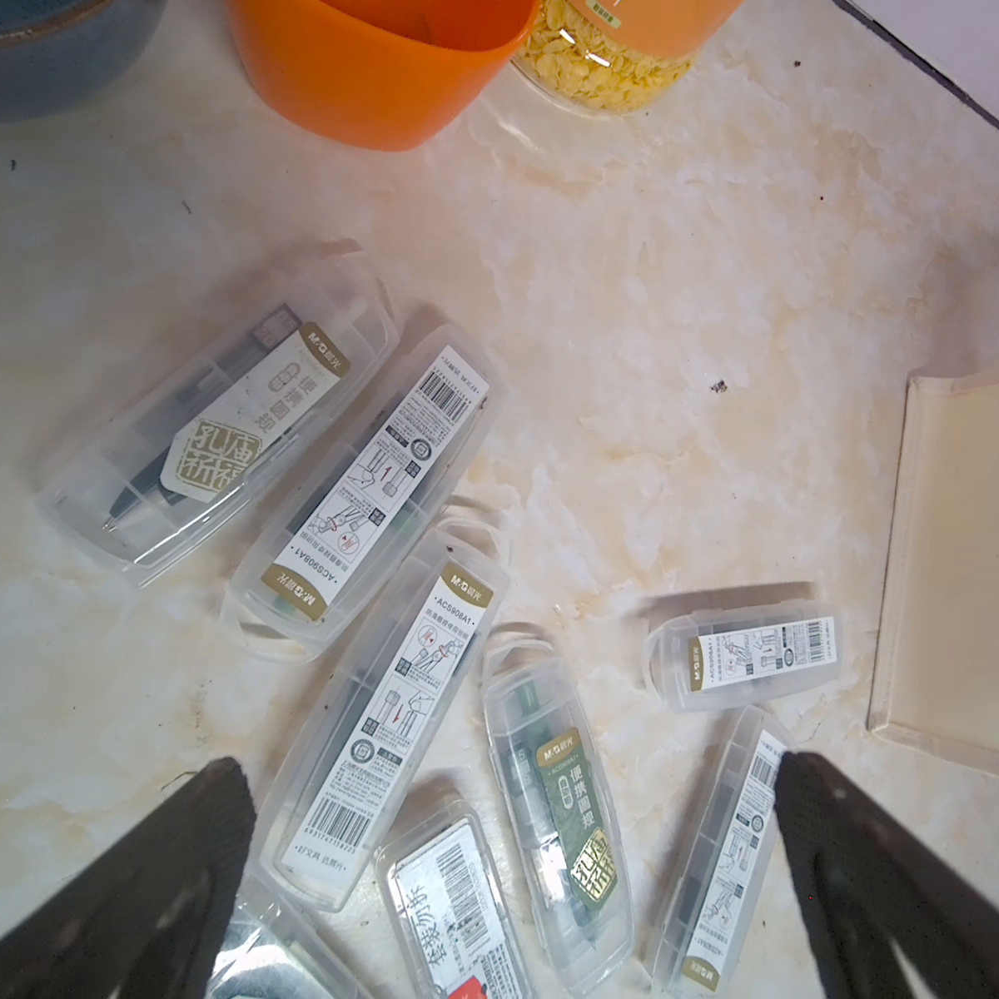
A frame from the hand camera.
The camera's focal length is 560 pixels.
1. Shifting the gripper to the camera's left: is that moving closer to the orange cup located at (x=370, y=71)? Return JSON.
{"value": "yes"}
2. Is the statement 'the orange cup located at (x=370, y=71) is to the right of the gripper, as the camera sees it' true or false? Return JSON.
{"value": "false"}
